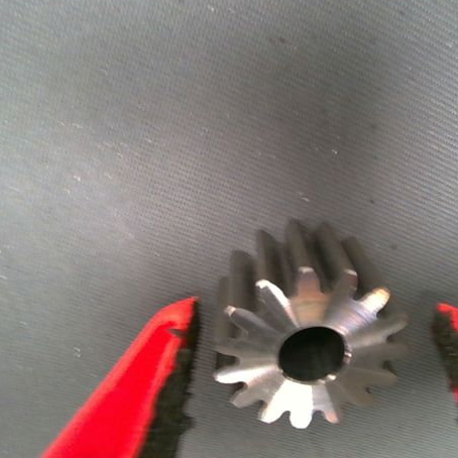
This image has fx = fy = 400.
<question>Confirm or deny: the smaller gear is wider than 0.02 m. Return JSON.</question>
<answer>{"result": true}</answer>
